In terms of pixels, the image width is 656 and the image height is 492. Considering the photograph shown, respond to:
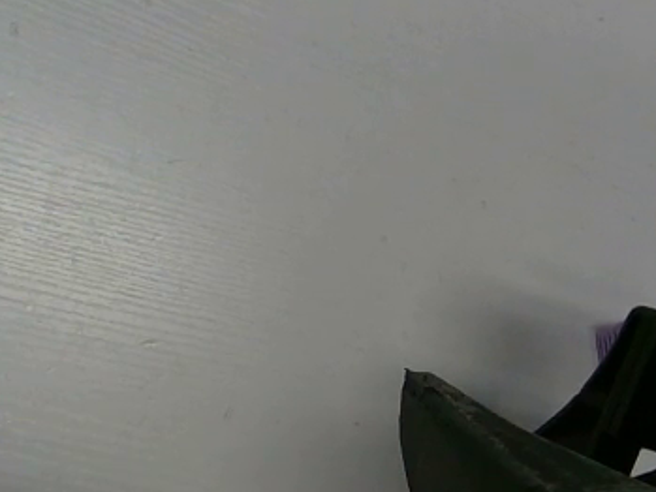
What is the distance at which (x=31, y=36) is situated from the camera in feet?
1.001

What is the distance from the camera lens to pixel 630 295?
1.556ft

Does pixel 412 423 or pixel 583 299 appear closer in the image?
pixel 412 423

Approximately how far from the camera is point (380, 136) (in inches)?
15.47

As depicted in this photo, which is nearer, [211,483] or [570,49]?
[211,483]

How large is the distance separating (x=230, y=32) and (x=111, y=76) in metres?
0.065

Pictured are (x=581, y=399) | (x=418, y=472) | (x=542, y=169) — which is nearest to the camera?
(x=418, y=472)

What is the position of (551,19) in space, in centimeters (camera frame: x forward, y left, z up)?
(47.1, -13.0, 13.3)

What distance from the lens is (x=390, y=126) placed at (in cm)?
39.7

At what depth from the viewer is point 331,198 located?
0.372 metres

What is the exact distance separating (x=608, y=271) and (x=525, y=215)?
71 mm

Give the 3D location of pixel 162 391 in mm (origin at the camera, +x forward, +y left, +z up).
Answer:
(312, 72, -63)

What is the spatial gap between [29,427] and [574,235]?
32.5 centimetres

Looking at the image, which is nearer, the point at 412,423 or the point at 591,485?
the point at 591,485

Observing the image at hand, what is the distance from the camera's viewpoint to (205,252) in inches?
13.11

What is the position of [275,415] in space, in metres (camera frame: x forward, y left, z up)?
(0.339, 0.024, -0.079)

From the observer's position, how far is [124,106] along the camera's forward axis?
32.3 centimetres

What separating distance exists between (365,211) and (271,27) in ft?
0.332

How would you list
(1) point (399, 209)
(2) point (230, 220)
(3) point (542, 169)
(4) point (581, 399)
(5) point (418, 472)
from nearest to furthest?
(5) point (418, 472) < (4) point (581, 399) < (2) point (230, 220) < (1) point (399, 209) < (3) point (542, 169)

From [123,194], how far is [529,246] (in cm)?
23.5

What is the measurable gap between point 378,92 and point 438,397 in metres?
0.289

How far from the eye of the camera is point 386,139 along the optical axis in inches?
15.53

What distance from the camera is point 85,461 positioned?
11.43 inches
